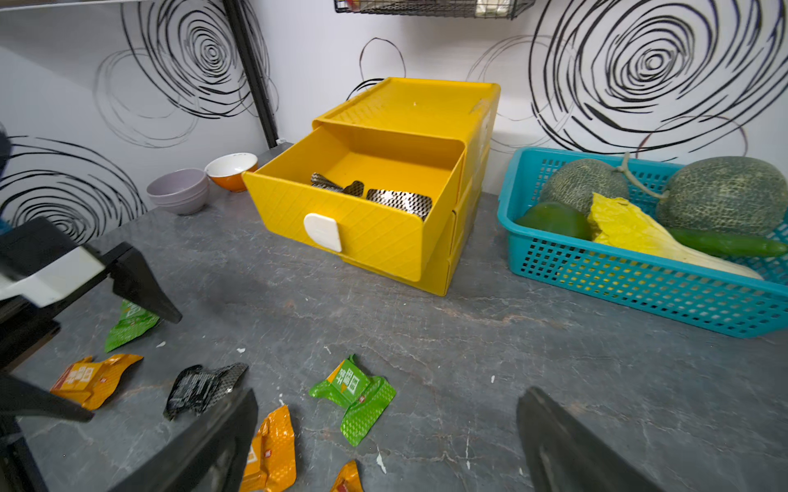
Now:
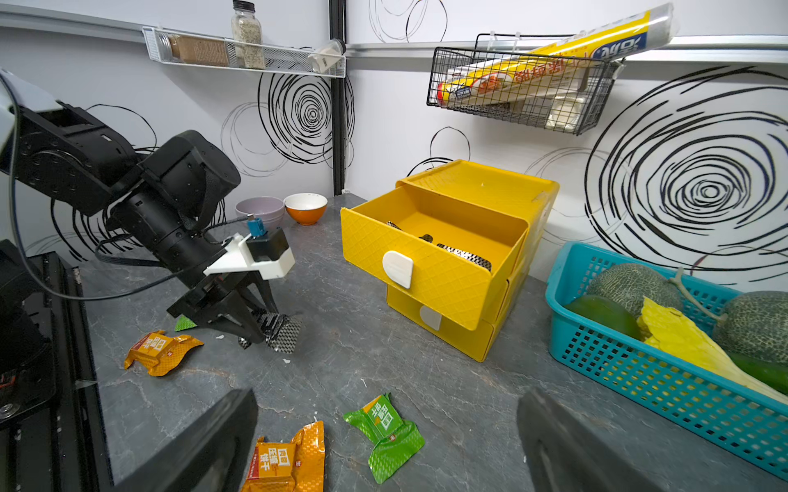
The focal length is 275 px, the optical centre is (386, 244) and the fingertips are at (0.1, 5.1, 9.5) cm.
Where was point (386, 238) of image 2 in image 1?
[302, 199]
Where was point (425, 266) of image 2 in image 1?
[351, 223]
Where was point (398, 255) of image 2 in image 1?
[318, 217]
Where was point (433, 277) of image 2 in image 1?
[364, 234]
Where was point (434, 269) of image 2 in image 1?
[362, 225]
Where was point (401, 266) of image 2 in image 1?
[325, 229]
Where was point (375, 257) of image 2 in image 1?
[298, 223]
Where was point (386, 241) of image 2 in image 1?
[302, 203]
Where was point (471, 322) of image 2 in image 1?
[414, 273]
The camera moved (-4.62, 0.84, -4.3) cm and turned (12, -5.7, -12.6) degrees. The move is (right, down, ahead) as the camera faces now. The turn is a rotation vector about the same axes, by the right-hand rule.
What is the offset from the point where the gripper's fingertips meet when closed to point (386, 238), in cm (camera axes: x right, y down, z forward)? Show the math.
In image 1: (302, 199)
Lens distortion: small
With the camera's turn undone = (302, 199) rotated by (-12, 5.7, 12.6) degrees = (337, 243)
Parallax in x = 337 - 386 = -49 px
Pixels from centre = 337 - 386 = -49 px
Depth = (focal length × move right - pixels from centre × move ahead) / parallax = (275 × (-4.62) - (-49) × (-4.3)) / (-49) = (-1270.5 - 210.7) / (-49) = -1481.2 / (-49) = 30.2 cm
Right of the camera = (x - centre x) × depth / focal length = (386 - 386) × 30.2 / 275 = 0.0 cm
Down from the camera = (y - centre y) × depth / focal length = (238 - 244) × 30.2 / 275 = -0.7 cm
From the fingertips = (right, down, depth) - fingertips = (0.0, -0.7, 30.2) - (0.1, 5.1, 9.5) = (-0.1, -5.8, 20.7) cm
Between the fingers? no
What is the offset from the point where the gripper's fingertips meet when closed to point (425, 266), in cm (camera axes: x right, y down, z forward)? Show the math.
In image 1: (351, 223)
Lens distortion: small
With the camera's turn undone = (351, 223) rotated by (-12, 5.7, 12.6) degrees = (377, 276)
Parallax in x = 377 - 425 = -48 px
Pixels from centre = 377 - 386 = -9 px
Depth = (focal length × move right - pixels from centre × move ahead) / parallax = (275 × (-4.62) - (-9) × (-4.3)) / (-48) = (-1270.5 - 38.7) / (-48) = -1309.2 / (-48) = 27.3 cm
Right of the camera ≈ 3.9 cm
Down from the camera ≈ 2.0 cm
From the fingertips = (right, down, depth) - fingertips = (3.9, 2.0, 27.3) - (0.1, 5.1, 9.5) = (3.8, -3.1, 17.8) cm
Between the fingers? no
